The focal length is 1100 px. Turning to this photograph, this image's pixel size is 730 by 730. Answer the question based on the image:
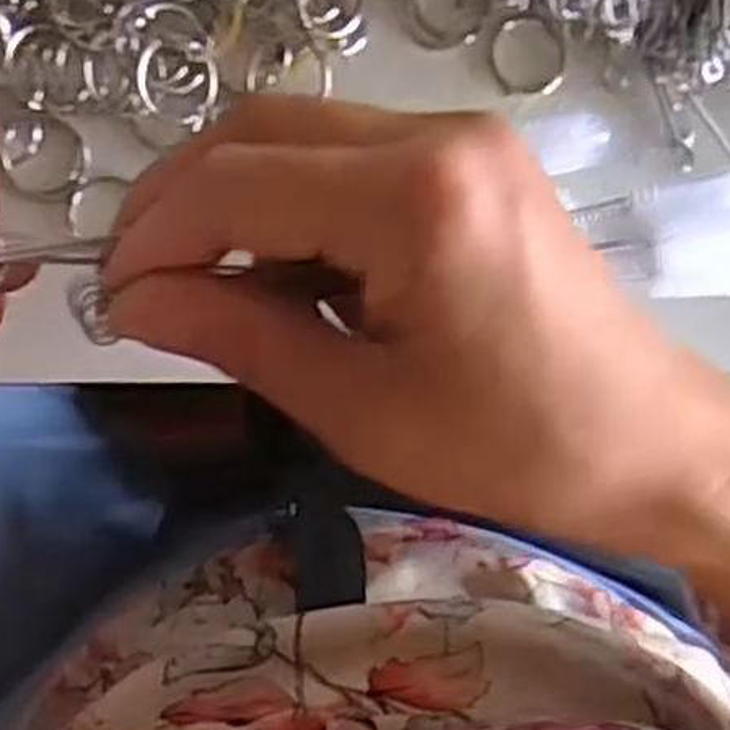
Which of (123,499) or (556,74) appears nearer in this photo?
(556,74)

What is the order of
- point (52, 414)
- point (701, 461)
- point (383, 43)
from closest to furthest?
point (701, 461) → point (383, 43) → point (52, 414)

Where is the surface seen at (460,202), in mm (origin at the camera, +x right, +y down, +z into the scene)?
(16, -28, 193)

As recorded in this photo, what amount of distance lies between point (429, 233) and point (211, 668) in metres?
0.163

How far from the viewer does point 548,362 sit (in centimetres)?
19.9

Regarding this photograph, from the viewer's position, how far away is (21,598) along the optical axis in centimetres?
38.7

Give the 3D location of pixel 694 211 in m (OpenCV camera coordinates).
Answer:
(0.085, -0.040, 0.293)

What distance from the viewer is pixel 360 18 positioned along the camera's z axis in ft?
1.136

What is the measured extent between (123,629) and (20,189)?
0.142 m

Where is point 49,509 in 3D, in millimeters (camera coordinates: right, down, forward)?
(-118, 54, 406)

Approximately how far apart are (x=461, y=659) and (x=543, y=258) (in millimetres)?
147

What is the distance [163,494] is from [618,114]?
9.33 inches

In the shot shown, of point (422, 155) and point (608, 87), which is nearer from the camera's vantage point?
point (422, 155)

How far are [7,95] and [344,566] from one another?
0.175 m

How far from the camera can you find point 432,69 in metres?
0.353

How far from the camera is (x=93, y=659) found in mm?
350

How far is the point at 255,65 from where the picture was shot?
1.097 feet

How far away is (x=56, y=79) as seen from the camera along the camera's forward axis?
321 millimetres

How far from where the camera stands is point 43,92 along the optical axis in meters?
0.321

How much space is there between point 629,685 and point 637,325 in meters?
0.128

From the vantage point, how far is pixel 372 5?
0.350m

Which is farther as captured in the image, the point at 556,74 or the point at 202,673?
the point at 556,74

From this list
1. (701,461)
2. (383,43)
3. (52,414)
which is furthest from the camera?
(52,414)
